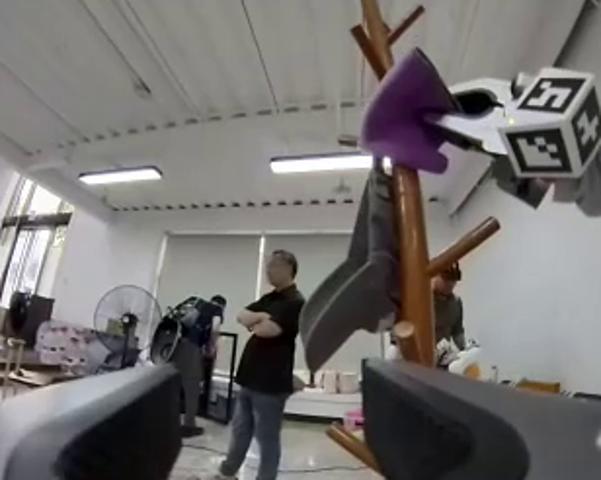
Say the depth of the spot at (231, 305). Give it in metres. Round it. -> 3.95 m
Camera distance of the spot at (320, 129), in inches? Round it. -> 93 in
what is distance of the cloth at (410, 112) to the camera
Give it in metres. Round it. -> 0.33 m
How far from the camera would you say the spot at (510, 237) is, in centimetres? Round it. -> 253 cm
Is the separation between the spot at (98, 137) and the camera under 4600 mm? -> yes
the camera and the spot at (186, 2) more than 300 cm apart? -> no
